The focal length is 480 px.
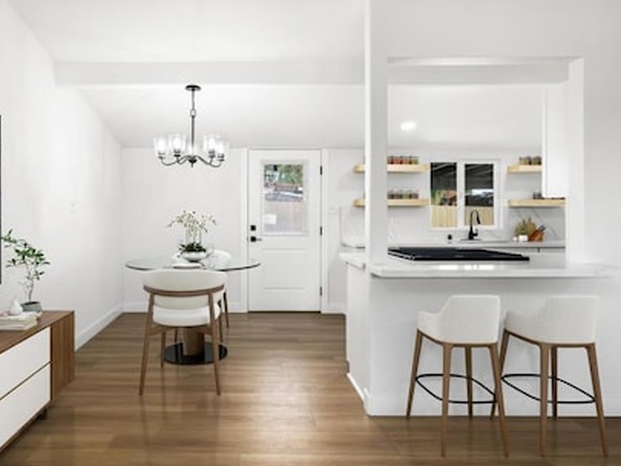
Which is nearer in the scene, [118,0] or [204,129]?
[118,0]

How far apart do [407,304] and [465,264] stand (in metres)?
0.56

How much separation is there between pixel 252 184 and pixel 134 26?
2.75 m

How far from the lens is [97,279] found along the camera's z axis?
4.64 m

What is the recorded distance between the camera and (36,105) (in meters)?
3.25

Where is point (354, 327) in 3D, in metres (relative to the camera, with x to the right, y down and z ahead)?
(0.29, 0.65, 3.43)

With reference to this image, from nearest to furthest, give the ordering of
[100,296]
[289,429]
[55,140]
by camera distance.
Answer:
[289,429] → [55,140] → [100,296]

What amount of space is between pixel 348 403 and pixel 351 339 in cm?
53

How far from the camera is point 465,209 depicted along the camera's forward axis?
5927 millimetres

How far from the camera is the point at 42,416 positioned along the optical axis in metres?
2.66

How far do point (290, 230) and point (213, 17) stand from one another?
3.09 metres

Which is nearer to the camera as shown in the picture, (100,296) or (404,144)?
(100,296)

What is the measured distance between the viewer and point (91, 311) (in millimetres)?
4446

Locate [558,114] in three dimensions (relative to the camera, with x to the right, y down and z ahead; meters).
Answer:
(1.66, -0.81, 3.53)

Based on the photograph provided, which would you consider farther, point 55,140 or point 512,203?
point 512,203

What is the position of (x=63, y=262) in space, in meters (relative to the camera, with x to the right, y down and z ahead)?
(-2.06, 0.25, 3.76)

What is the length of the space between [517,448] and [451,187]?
3.70 m

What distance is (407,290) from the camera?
298cm

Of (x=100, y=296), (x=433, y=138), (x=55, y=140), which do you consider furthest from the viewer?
(x=433, y=138)

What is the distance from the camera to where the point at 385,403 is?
9.75 feet

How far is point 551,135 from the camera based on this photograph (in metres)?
3.60

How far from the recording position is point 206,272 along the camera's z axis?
3.26 meters

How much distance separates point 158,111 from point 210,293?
2391 millimetres
